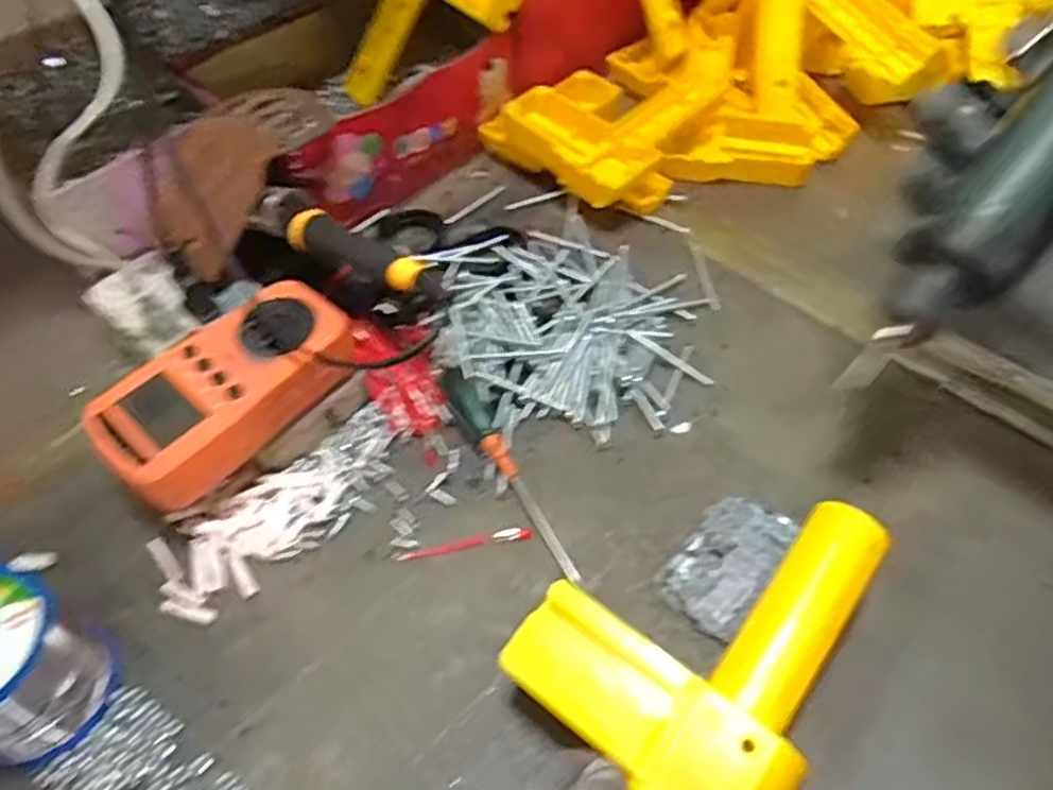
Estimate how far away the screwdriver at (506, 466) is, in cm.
39.3
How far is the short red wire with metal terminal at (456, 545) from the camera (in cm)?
37.5
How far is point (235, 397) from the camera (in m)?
0.362
